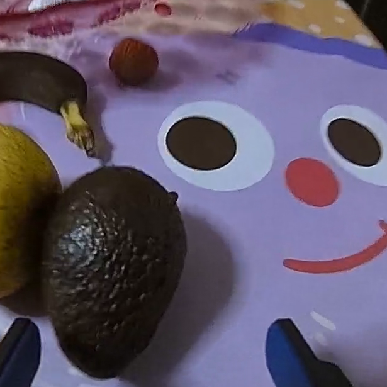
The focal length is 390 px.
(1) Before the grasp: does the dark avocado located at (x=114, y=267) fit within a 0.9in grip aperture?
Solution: no
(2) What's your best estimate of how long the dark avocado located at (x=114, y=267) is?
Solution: roughly 3.1in
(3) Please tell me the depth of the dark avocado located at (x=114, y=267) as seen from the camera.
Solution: roughly 5.0in
